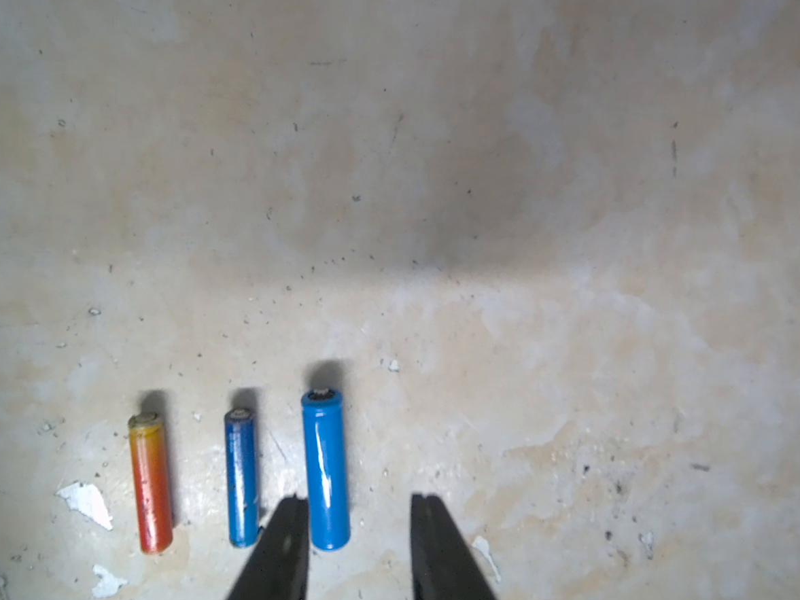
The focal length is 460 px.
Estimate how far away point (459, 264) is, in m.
0.16
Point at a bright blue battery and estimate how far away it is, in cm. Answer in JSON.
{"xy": [324, 422], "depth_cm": 14.7}
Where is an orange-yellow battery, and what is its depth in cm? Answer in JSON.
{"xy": [147, 422], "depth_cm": 14.8}
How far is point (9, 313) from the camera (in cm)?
14.6
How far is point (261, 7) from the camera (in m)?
0.14
